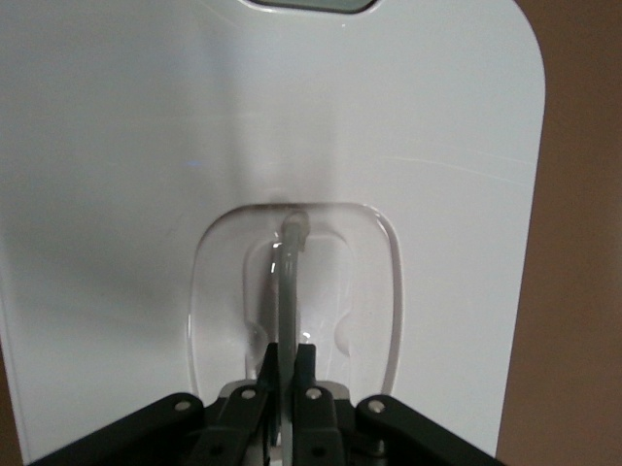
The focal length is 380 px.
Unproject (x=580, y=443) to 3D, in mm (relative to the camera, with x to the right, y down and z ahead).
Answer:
(329, 255, 462)

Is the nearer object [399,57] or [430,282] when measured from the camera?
[399,57]

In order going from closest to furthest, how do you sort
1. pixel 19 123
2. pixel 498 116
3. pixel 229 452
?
pixel 229 452, pixel 19 123, pixel 498 116

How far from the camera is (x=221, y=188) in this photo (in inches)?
5.69

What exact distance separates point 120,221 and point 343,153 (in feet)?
0.296

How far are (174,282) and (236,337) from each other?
1.44 inches

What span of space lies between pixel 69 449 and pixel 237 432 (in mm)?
42

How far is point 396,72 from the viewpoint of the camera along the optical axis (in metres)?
0.152

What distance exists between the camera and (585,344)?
0.426 meters

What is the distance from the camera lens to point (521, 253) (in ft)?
0.629

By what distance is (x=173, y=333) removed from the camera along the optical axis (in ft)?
0.513

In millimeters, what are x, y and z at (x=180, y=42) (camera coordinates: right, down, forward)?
(-47, -68, 131)

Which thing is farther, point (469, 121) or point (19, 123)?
point (469, 121)

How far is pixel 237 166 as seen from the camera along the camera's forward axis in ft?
0.472

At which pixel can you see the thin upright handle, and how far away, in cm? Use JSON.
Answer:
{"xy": [290, 263], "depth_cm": 15.4}

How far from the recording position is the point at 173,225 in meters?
0.147

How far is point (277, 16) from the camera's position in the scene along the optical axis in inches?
5.34

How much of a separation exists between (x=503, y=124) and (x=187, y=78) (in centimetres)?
13.7
